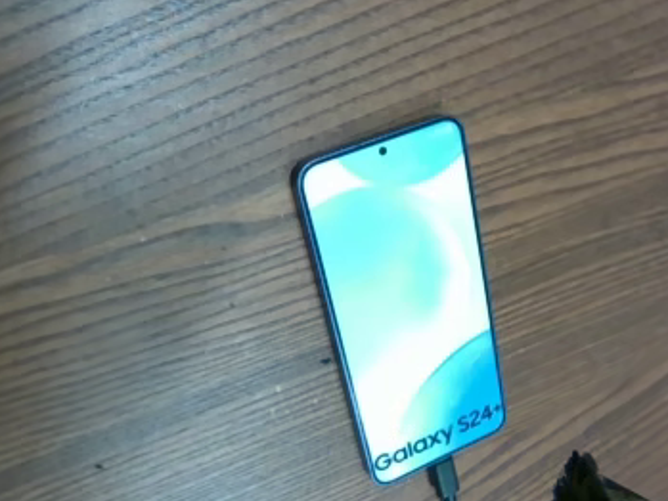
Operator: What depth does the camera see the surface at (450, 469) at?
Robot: 31.2 centimeters or so.
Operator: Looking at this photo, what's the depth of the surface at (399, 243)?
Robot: 26.3 centimeters.
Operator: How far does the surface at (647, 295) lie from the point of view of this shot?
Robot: The surface at (647, 295) sits about 34.8 centimeters away.
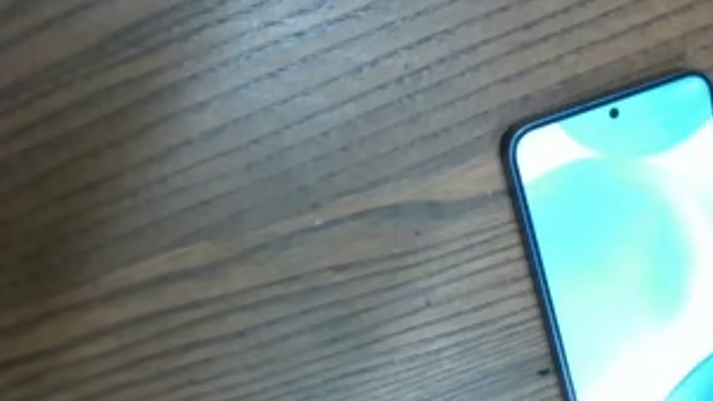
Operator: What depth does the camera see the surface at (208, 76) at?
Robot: 22.3 centimeters or so.
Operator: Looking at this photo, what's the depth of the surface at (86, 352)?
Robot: 22.9 centimeters.
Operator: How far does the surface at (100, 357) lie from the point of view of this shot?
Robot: The surface at (100, 357) sits about 23.0 centimeters away.
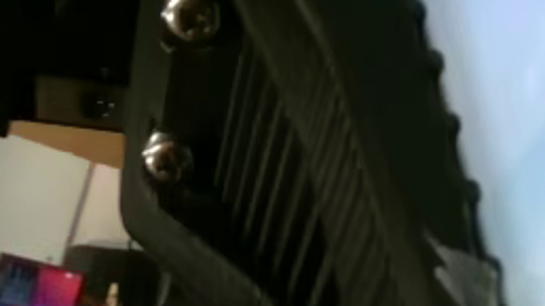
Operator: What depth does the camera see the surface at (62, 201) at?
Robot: 262.4 centimeters or so.
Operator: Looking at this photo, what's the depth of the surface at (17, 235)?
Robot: 254.6 centimeters.
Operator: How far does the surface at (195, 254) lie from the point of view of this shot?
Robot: The surface at (195, 254) sits about 7.9 centimeters away.
